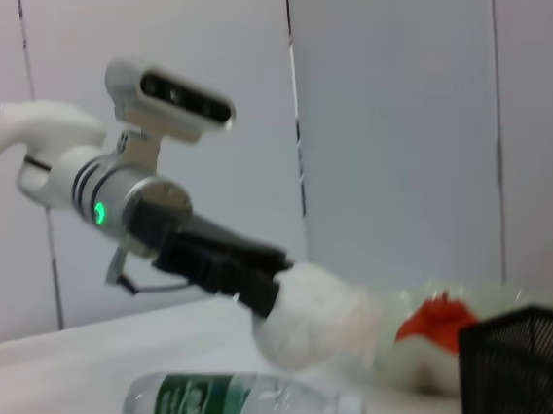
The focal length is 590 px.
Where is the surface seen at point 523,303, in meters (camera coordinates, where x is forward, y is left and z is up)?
(0.602, -0.249, -0.098)

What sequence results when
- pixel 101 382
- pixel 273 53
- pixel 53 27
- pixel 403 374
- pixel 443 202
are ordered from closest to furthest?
pixel 403 374 → pixel 101 382 → pixel 443 202 → pixel 53 27 → pixel 273 53

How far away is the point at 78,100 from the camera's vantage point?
2.796ft

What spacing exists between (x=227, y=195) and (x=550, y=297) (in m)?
0.506

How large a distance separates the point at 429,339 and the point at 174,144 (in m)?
0.526

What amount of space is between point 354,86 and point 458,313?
0.411 metres

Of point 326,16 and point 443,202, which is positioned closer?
point 443,202

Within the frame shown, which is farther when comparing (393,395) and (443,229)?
(443,229)

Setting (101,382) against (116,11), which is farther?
(116,11)

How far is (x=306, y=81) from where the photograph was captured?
3.121 feet

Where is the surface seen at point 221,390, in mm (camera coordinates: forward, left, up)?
(422, 39, -132)

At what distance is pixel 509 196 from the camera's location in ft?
2.100

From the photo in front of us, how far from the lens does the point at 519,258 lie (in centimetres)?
63.8

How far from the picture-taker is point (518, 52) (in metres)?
0.610

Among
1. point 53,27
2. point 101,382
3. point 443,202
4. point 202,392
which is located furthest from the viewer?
point 53,27

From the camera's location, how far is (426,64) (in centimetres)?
72.0

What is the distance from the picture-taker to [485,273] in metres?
0.678

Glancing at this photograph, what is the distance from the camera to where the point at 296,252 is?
3.289 feet

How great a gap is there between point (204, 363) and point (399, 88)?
0.420 m

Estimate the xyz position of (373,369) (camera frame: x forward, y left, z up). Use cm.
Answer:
(55.1, -9.0, -15.2)

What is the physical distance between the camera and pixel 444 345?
1.714 feet

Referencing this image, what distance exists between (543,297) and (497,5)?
0.307 m

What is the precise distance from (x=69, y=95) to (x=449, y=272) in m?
0.574
